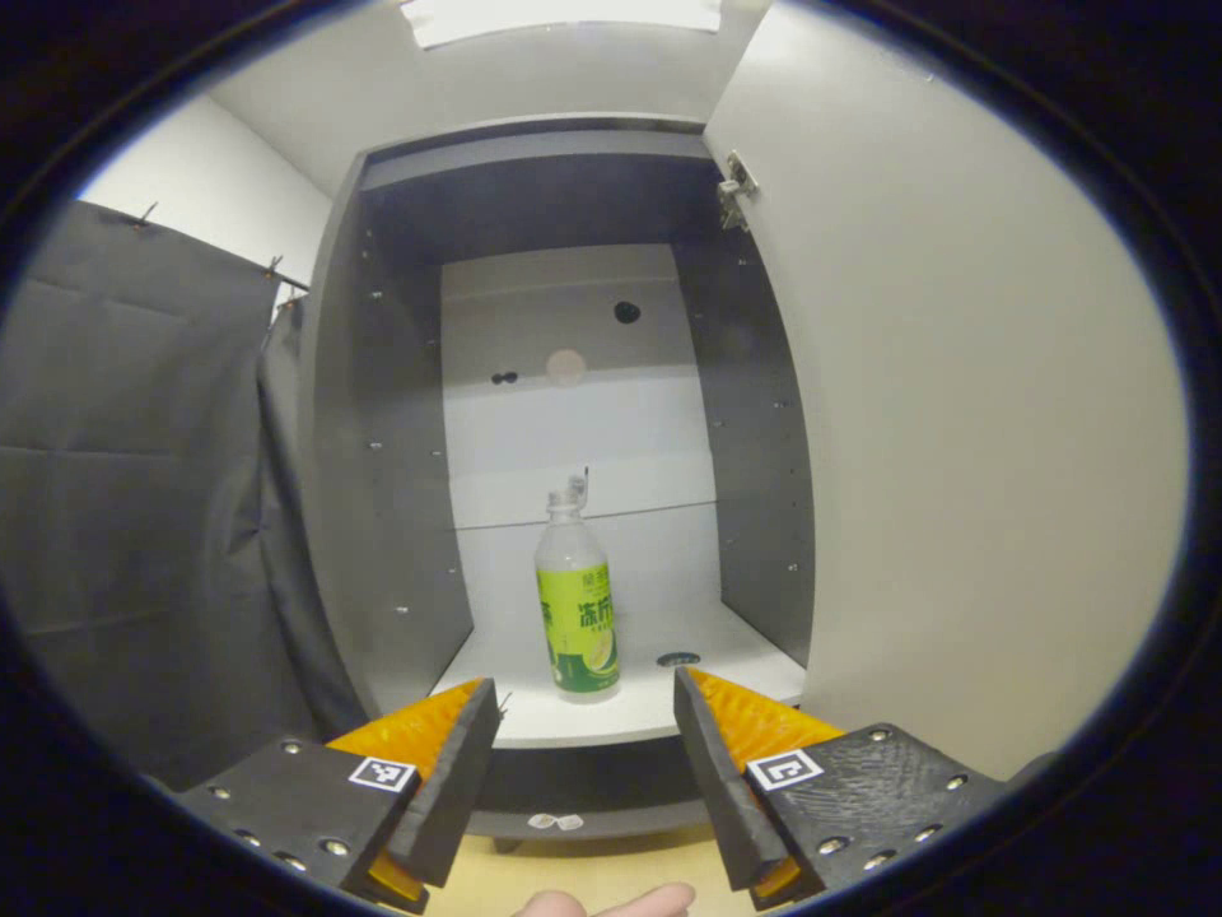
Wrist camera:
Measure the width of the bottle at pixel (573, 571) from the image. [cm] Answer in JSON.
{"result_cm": 5.9}

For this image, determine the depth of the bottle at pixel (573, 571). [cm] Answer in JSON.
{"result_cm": 32.7}

